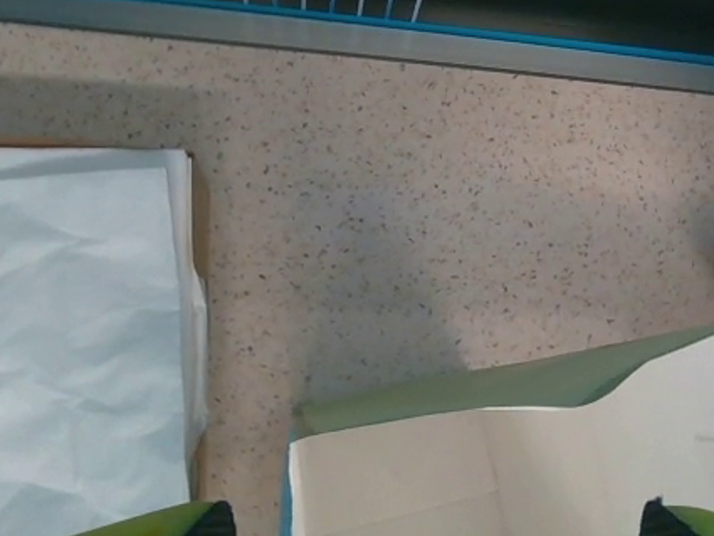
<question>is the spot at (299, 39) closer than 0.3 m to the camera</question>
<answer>No.</answer>
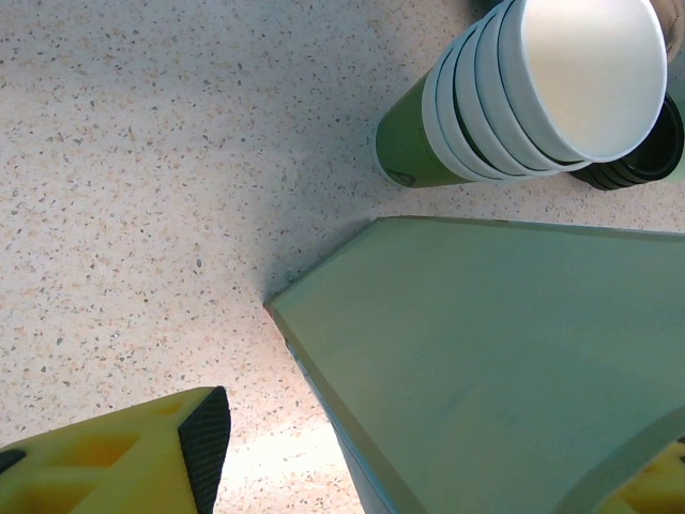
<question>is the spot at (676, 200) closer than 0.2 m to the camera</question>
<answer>No.</answer>
